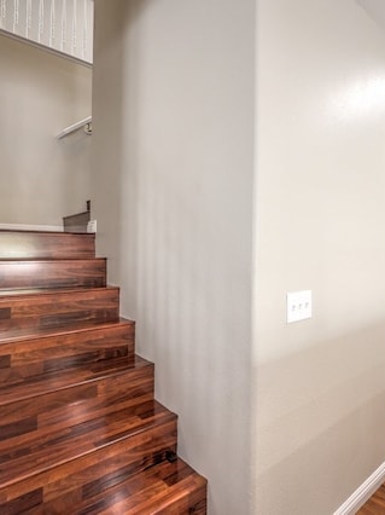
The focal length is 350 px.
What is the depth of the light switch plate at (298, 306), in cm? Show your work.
Edges: (299, 290), (299, 321)
Physical span ≈ 13.4 cm
Span in pixels = 321 − 290 = 31 px
Depth = focal length × physical span / span in pixels = 350 × 13.4 / 31 = 151.3 cm
